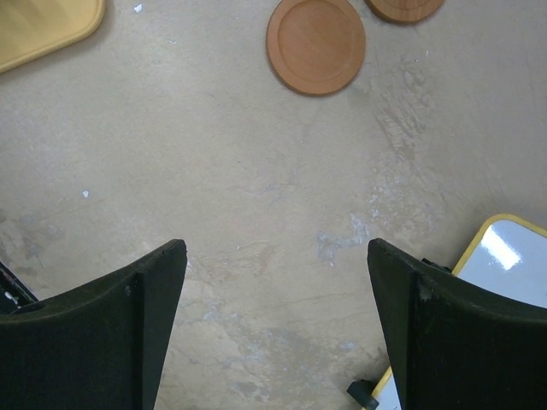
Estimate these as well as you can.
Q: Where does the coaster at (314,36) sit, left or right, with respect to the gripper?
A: right
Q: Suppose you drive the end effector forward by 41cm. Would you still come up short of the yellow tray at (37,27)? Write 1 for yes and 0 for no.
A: 0
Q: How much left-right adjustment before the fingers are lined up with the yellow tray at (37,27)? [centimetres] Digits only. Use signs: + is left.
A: 19.5
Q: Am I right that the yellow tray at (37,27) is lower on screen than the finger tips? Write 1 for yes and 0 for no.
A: 0
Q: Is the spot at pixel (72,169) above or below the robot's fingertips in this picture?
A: above
